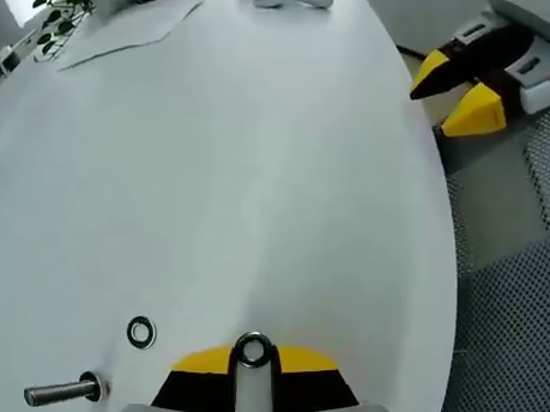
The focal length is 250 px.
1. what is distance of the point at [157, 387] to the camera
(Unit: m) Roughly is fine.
0.10m.
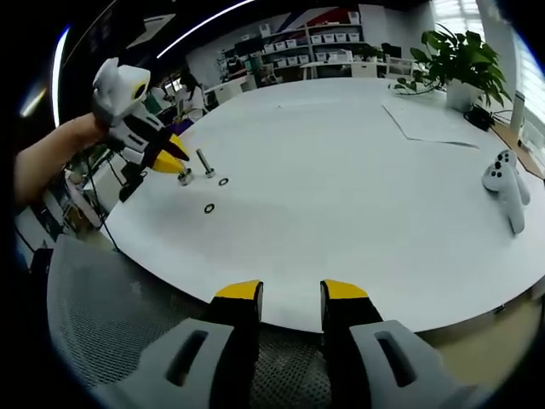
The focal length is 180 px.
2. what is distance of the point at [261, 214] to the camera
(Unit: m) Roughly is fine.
0.23m.
